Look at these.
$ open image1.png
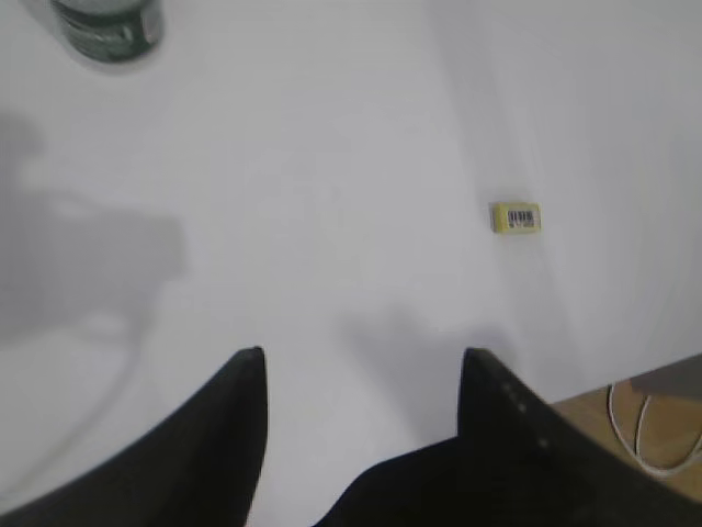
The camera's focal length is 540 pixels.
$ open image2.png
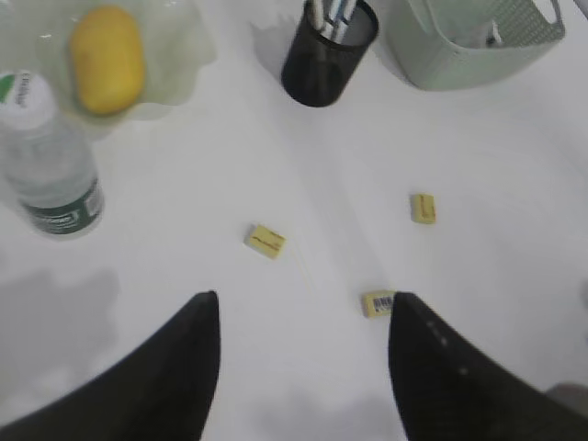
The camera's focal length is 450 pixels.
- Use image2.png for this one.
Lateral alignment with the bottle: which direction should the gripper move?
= left
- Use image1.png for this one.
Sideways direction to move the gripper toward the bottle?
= left
